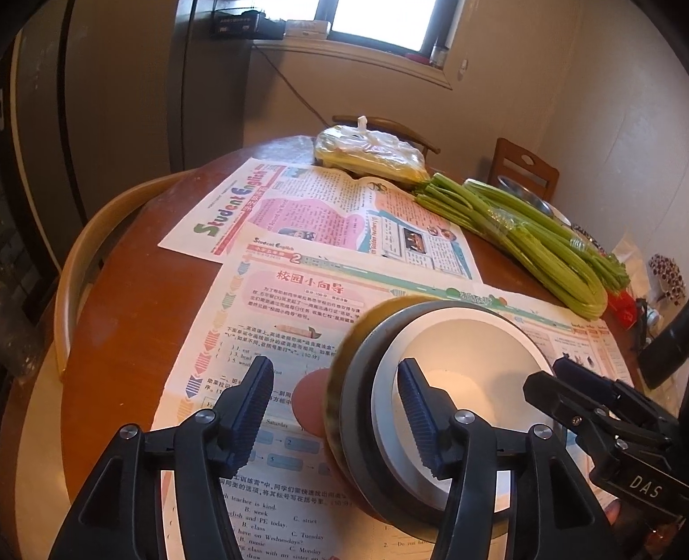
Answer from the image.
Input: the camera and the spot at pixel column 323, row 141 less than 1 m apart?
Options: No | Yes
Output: Yes
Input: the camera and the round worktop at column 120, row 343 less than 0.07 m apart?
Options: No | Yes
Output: No
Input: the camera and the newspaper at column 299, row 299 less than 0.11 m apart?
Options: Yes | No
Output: No
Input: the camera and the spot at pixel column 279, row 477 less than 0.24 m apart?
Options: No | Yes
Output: Yes
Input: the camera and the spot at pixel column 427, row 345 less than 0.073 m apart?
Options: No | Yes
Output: No
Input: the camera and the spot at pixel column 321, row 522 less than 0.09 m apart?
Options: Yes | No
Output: No
